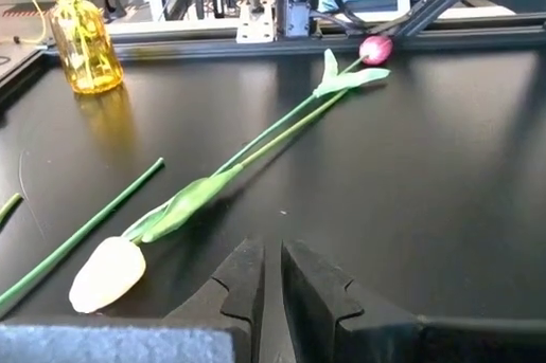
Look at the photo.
How far should the hand move laterally to line up with the cream tulip near (107, 272)? Left: 8.8 cm
Is the cream tulip near (107, 272) beyond where the jaws end up after a 10 cm advance along their pointing direction? Answer yes or no. No
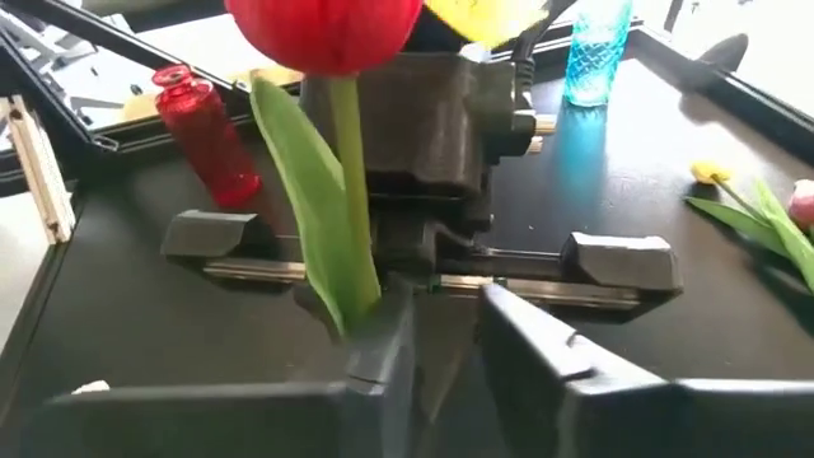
How far should the hand move laterally to line up with the stem near (351, 191)? Left: 2.3 cm
